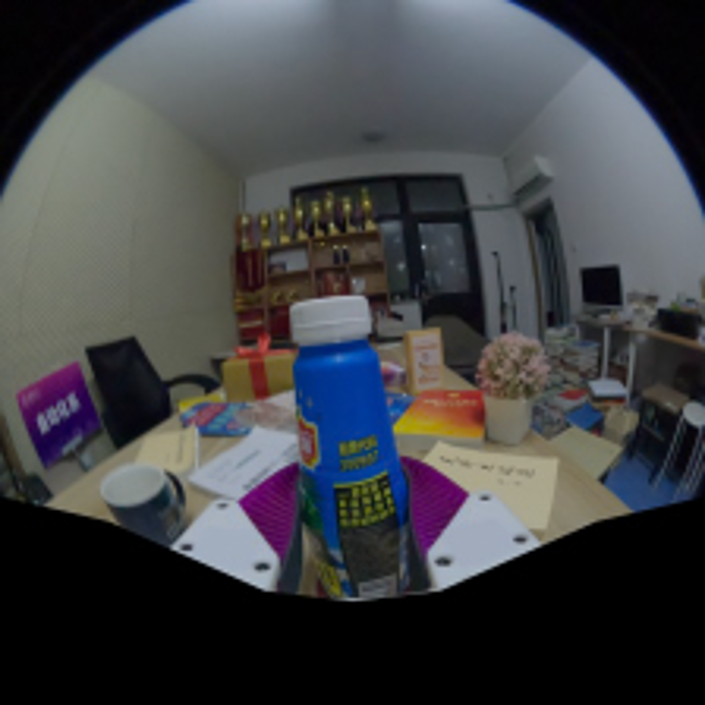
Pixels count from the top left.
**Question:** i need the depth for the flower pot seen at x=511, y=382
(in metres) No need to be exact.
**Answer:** 0.33 m

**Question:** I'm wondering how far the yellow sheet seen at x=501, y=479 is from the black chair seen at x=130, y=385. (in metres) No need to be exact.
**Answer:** 1.68 m

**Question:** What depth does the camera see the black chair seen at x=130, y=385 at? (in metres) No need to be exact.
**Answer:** 1.15 m

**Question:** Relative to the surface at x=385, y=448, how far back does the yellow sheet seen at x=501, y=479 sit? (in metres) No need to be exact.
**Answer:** 0.16 m

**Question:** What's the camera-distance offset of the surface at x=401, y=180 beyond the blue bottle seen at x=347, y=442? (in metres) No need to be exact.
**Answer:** 2.95 m

